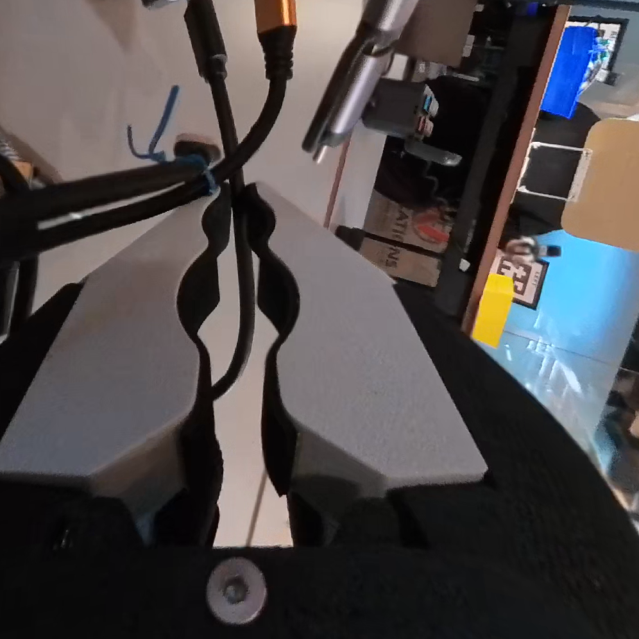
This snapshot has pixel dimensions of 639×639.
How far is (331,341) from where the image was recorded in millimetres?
87

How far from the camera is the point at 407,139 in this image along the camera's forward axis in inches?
18.33

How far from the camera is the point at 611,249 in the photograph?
11.840 feet

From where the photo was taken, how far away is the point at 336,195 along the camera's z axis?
1.617 ft

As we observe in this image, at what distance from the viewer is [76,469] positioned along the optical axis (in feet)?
0.214

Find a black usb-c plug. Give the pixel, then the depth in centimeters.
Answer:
[204, 29], 12.2 centimeters

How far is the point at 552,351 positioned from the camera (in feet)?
12.739

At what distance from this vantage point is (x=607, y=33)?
85.08 inches

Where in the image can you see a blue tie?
(167, 113)

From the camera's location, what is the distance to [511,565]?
65 mm

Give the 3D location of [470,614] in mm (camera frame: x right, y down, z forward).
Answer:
(13, 26, 57)

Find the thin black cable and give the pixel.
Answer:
[242, 283]
